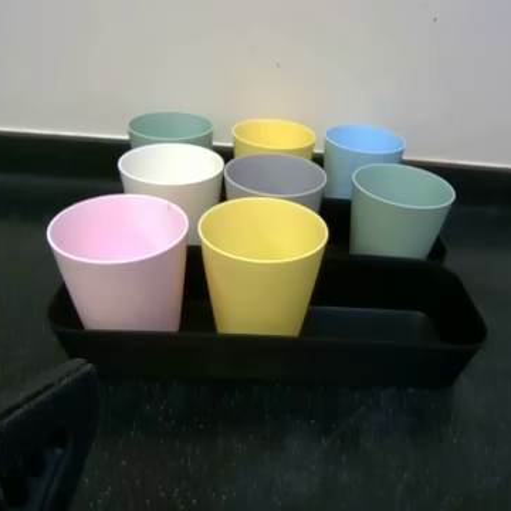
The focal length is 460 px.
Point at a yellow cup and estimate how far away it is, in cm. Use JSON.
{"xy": [264, 234], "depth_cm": 30.1}
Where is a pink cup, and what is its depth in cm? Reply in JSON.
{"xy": [119, 233], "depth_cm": 27.8}
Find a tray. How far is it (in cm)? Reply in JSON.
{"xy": [378, 291], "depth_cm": 33.7}
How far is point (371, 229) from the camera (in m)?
0.33
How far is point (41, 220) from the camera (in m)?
0.42
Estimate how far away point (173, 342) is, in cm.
25.5
